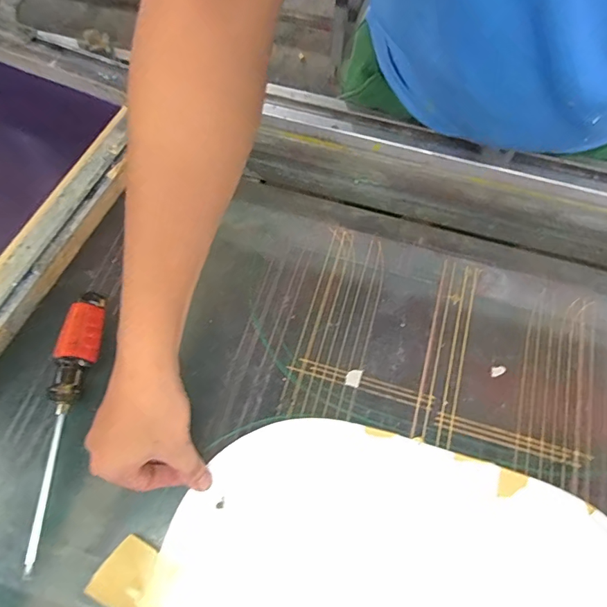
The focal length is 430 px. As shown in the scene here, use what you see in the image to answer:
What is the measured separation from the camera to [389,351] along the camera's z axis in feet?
1.404

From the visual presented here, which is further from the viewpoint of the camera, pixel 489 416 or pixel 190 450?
pixel 489 416

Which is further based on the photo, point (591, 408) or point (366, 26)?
point (366, 26)

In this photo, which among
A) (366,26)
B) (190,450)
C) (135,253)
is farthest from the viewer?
(366,26)

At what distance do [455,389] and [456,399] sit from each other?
0.033 feet

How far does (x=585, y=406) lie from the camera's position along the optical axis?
412mm

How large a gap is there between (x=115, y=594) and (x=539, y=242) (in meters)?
0.534

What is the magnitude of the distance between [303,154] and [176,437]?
1.157 feet

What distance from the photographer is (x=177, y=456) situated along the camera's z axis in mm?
335

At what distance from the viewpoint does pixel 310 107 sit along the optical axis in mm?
518

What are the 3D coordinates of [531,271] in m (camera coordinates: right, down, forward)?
(0.249, -0.035, 0.470)

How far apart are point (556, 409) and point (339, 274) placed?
9.77 inches

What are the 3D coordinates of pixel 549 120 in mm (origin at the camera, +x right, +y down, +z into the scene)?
(190, -141, 332)

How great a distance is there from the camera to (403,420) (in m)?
0.398

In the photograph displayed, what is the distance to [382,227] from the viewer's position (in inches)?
19.20

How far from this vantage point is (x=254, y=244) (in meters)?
0.476

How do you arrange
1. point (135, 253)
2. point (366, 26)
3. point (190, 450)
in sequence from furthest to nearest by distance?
point (366, 26) → point (190, 450) → point (135, 253)

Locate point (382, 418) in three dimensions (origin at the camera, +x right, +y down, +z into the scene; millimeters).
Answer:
(73, 107, 400)

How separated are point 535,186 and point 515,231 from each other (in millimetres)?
53

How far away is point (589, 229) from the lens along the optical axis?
489 millimetres

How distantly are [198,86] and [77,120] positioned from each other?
1.586ft

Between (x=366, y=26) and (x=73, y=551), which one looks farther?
(x=366, y=26)

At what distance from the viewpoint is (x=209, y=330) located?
435mm
